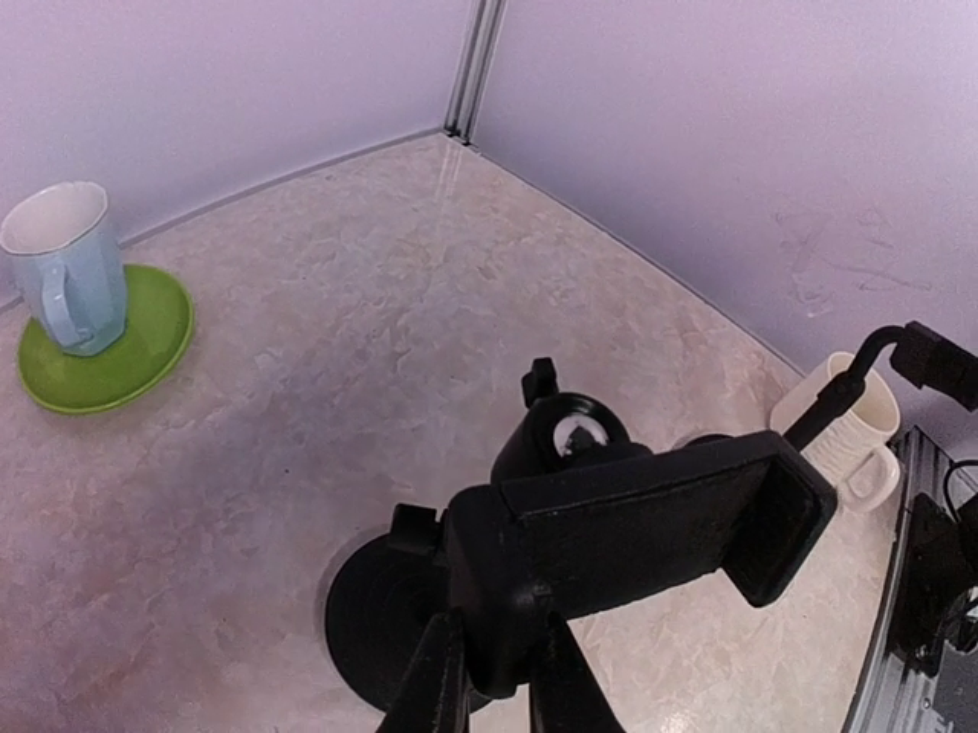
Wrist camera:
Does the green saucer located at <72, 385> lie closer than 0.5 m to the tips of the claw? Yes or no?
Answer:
yes
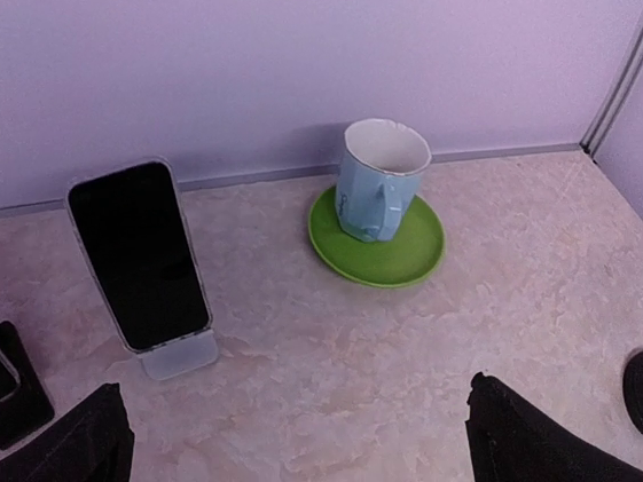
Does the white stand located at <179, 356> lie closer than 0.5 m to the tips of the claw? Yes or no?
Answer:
yes
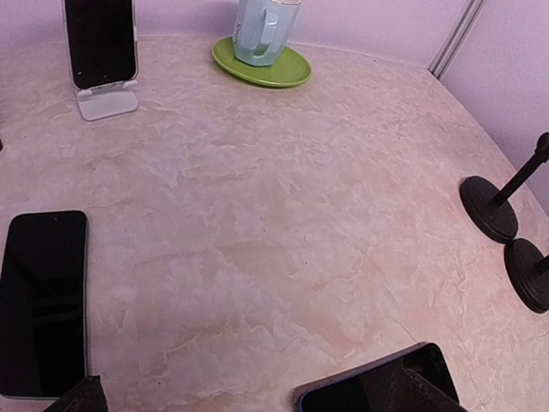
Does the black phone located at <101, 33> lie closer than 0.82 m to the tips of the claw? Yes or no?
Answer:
yes
